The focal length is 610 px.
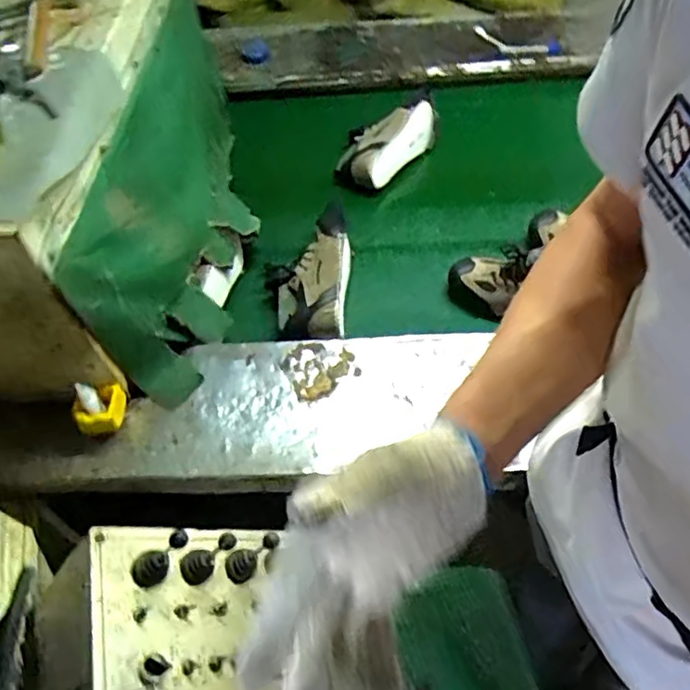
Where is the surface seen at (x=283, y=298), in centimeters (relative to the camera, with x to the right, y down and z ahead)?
(-10.1, -7.7, 100.5)

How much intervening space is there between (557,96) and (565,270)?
3.733 ft

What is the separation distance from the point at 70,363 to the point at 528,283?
2.081 ft

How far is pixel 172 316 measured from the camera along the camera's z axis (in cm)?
94.1

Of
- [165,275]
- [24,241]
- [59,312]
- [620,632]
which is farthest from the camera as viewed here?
[165,275]

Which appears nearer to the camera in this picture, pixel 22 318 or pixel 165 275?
pixel 22 318

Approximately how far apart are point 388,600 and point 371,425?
54.2cm

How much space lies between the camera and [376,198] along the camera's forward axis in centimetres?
119.8

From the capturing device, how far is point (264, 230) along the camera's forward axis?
1101mm

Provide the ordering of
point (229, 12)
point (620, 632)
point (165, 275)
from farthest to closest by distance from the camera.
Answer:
point (229, 12) > point (165, 275) > point (620, 632)

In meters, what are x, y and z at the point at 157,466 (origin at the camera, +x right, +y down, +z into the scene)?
(-0.262, 0.170, 0.853)

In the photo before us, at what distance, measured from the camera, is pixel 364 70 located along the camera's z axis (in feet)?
4.53

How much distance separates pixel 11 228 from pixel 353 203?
0.65 meters

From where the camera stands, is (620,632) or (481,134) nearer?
(620,632)

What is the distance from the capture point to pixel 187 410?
90.0 cm

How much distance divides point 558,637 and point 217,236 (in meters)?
0.79

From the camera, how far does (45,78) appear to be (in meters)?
0.84

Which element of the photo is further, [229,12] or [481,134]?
[229,12]

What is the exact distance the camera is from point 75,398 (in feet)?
2.81

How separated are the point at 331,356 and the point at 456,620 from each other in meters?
0.56

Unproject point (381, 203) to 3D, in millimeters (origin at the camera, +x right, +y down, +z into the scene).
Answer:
(72, -277, 1199)

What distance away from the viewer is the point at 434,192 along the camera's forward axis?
1.25 meters

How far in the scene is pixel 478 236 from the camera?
1152 millimetres
